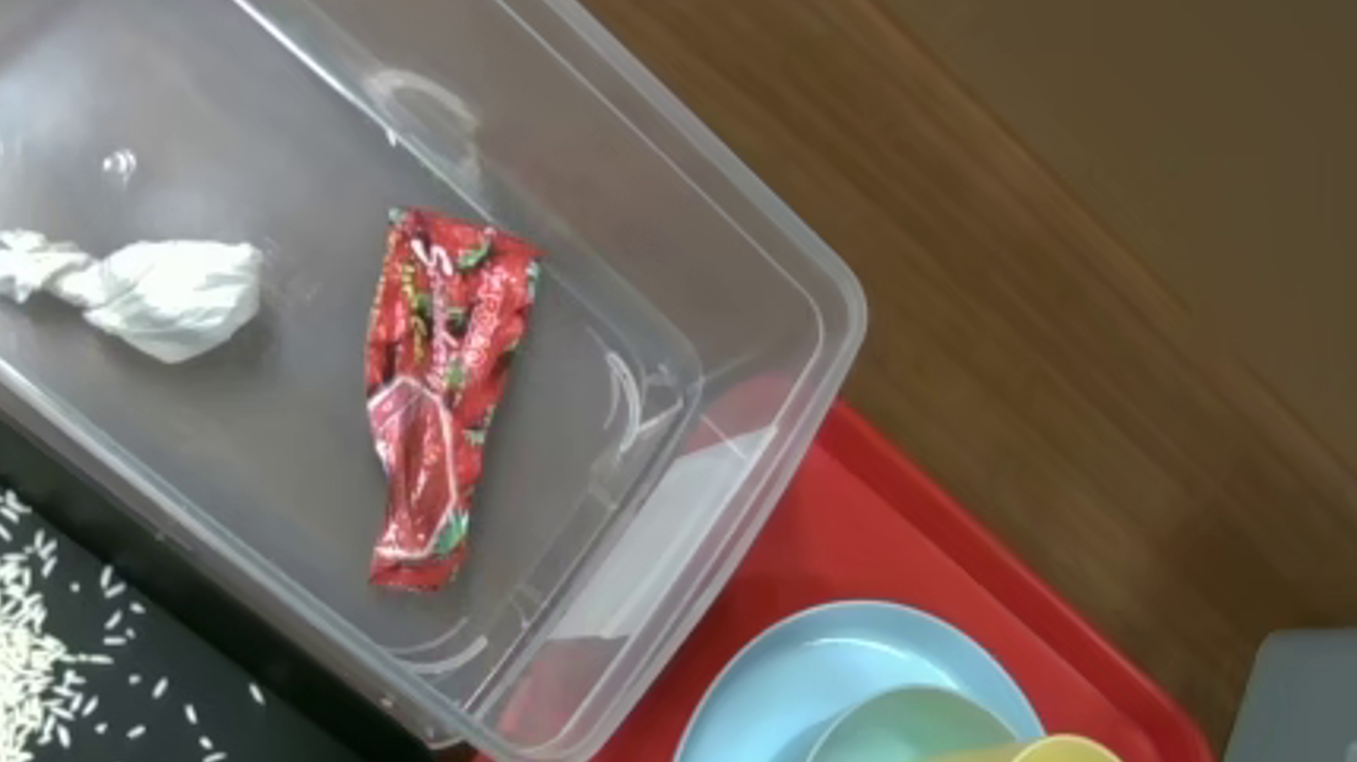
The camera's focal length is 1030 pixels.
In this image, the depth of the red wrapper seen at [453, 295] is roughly 0.358 metres.
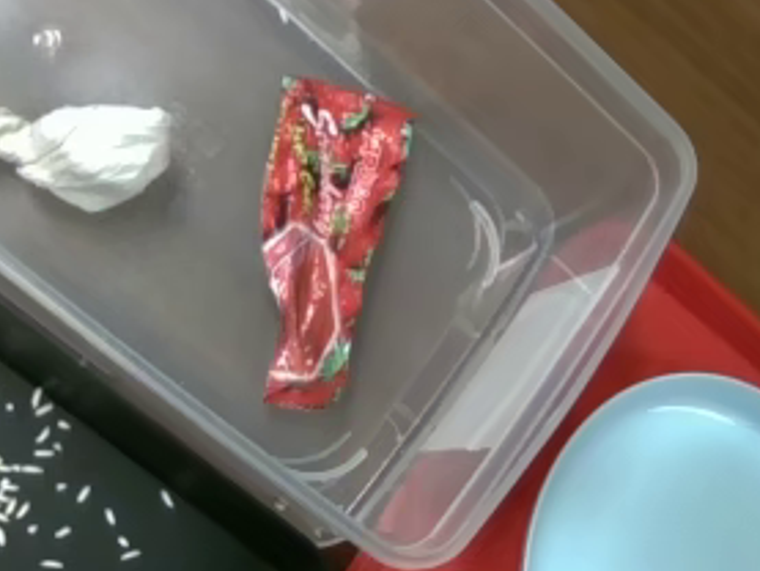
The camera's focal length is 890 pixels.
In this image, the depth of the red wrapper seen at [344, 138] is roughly 0.363 metres.
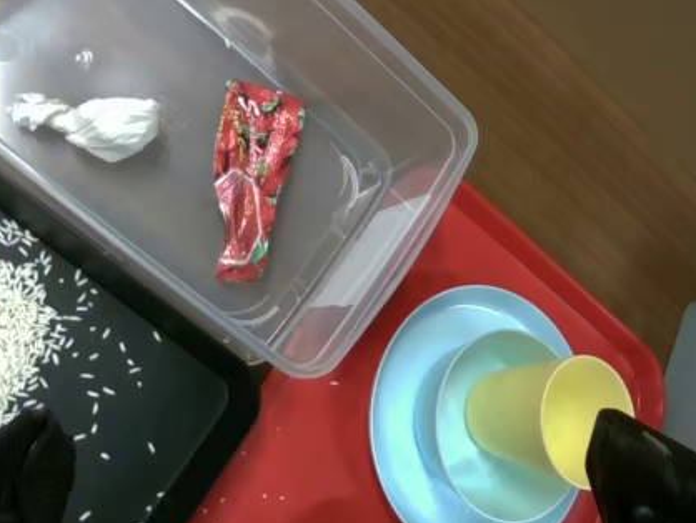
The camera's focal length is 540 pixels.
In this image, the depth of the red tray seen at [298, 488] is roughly 0.334 metres.
